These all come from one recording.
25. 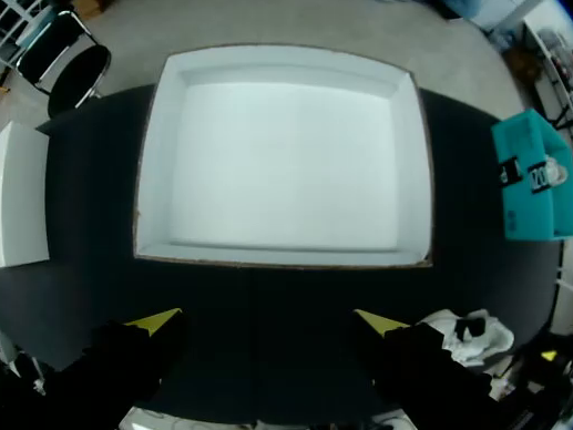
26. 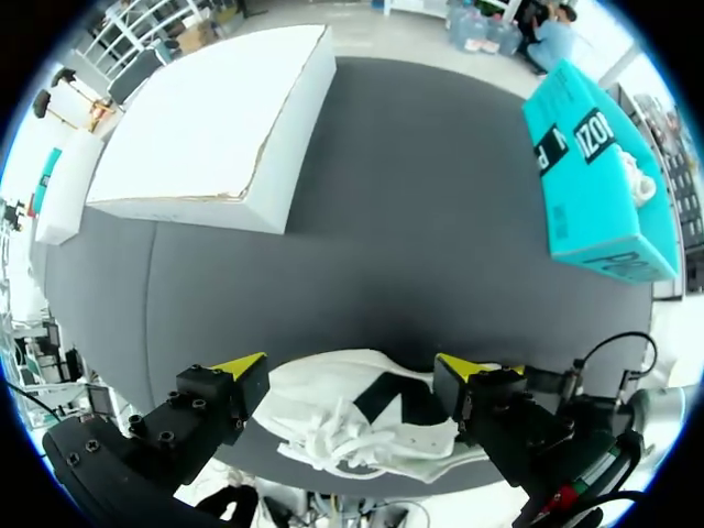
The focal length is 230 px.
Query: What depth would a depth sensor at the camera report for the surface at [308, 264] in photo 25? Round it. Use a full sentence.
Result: The surface at [308, 264] in photo 25 has a depth from the camera of 25 centimeters.
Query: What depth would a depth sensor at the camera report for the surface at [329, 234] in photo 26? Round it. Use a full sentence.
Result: The distance from the camera to the surface at [329, 234] in photo 26 is 25 centimeters.
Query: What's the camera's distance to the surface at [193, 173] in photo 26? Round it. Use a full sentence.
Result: From where the picture was taken, the surface at [193, 173] in photo 26 is about 15 centimeters away.
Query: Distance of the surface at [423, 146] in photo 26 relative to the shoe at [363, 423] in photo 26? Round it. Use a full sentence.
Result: The Euclidean distance from the shoe at [363, 423] in photo 26 to the surface at [423, 146] in photo 26 measures 31 centimeters.
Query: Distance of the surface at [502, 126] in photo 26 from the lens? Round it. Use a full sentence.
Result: The z-distance from the camera to the surface at [502, 126] in photo 26 is 26 centimeters.
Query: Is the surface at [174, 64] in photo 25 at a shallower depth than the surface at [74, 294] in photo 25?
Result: yes
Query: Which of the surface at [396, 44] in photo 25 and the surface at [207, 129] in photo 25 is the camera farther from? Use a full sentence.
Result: Comparing how far the surface at [396, 44] in photo 25 and the surface at [207, 129] in photo 25 are from the camera, the farther is the surface at [396, 44] in photo 25.
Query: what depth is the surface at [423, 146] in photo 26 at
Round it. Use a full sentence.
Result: From the lens, the surface at [423, 146] in photo 26 is about 26 centimeters away.
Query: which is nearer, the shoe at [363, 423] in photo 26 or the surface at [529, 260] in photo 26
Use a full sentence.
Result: Looking at the shoe at [363, 423] in photo 26 and the surface at [529, 260] in photo 26, the camera sits closer to the shoe at [363, 423] in photo 26.
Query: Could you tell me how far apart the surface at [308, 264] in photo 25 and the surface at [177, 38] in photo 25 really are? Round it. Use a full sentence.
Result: Taking depth into account, the surface at [308, 264] in photo 25 and the surface at [177, 38] in photo 25 are 87 centimeters apart.
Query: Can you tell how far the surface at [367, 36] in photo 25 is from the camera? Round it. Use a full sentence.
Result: Relative to the camera, the surface at [367, 36] in photo 25 sits at a depth of 63 centimeters.
